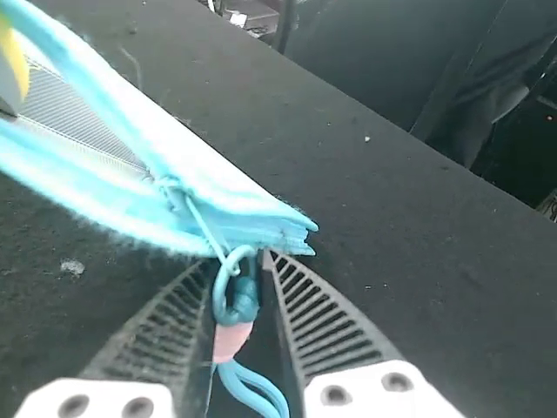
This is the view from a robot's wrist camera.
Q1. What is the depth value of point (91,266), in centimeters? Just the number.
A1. 25.3

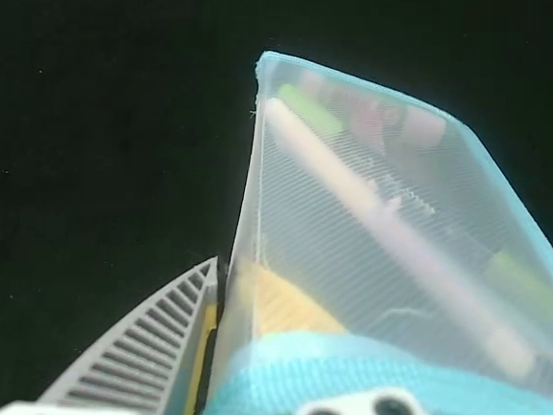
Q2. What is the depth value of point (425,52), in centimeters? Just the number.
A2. 25.3

